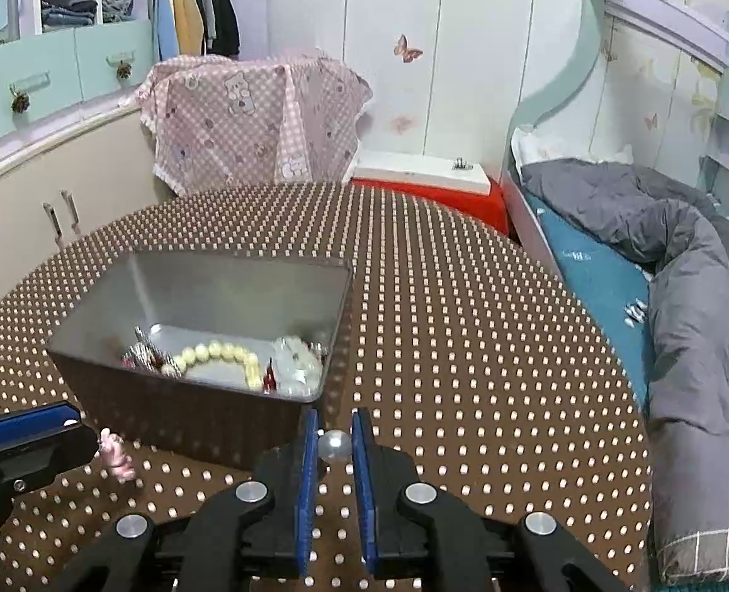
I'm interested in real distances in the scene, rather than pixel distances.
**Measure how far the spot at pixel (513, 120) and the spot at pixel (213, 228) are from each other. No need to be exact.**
Straight line: 156cm.

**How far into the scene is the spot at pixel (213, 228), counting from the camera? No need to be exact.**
Looks like 38cm.

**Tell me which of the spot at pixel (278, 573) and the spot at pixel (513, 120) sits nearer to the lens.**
The spot at pixel (278, 573) is closest.

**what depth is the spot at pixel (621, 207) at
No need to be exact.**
It's about 101cm away.

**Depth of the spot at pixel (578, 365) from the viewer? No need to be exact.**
Its depth is about 25cm.

